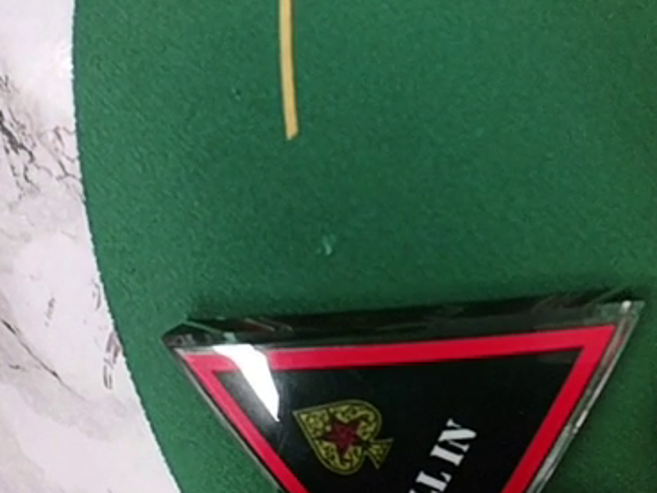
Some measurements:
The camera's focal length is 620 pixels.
**Question:** the camera and the point at <54, 354> less than 0.26 meters apart? Return JSON.
**Answer:** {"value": true}

**Question:** Where along the depth axis is the point at <430, 131>, counting from the camera, in m? Return JSON.
**Answer:** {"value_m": 0.087}

**Question:** Tell me how far it is between the point at <226, 65> and the point at <430, 131>. [m] Return JSON.
**Answer:** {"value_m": 0.033}

**Question:** How far is the point at <414, 422> from where the picture was taken, in m? Return JSON.
**Answer:** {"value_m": 0.083}

**Question:** What's the straight distance from the point at <54, 354> over to the point at <414, 422>, in m? Return JSON.
**Answer:** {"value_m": 0.068}

